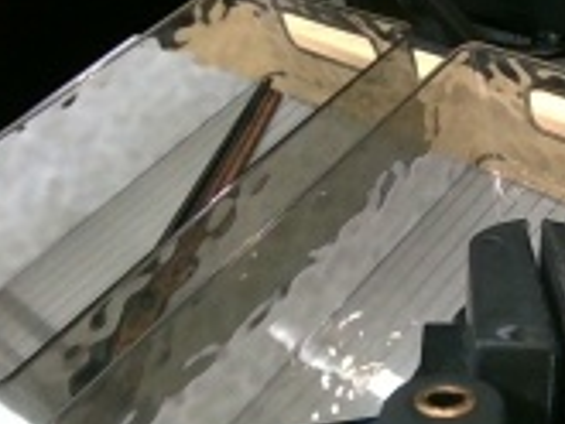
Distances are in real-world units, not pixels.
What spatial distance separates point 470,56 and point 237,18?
0.192m

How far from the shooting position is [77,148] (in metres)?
0.474

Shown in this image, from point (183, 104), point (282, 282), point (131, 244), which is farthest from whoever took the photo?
point (183, 104)

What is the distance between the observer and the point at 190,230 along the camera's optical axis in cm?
34.5

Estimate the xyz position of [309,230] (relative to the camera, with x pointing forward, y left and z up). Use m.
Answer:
(0.344, -0.014, -0.009)

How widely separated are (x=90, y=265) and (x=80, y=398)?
0.175 metres

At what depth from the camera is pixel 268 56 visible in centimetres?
52.8

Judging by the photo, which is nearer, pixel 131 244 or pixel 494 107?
pixel 494 107

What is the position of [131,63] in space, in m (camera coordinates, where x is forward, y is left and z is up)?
(0.476, 0.085, 0.088)

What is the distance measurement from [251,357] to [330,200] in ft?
0.262

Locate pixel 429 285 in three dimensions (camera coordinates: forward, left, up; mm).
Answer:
(367, -74, -37)

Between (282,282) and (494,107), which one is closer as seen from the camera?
(282,282)

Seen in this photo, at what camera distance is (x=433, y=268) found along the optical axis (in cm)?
37.3

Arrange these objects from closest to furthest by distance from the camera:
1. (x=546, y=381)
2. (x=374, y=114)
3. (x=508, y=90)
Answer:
1. (x=546, y=381)
2. (x=508, y=90)
3. (x=374, y=114)

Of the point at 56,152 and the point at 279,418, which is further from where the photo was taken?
the point at 56,152

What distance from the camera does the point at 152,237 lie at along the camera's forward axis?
46.0 centimetres

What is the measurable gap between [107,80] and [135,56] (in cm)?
2.2

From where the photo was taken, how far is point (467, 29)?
1.507 m

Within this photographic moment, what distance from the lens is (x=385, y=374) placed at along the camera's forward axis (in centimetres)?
34.0

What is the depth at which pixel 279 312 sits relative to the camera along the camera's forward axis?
351 mm

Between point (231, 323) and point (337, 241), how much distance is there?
0.064 metres

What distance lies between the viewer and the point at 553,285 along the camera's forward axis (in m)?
0.086

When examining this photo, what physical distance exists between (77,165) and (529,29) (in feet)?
4.015
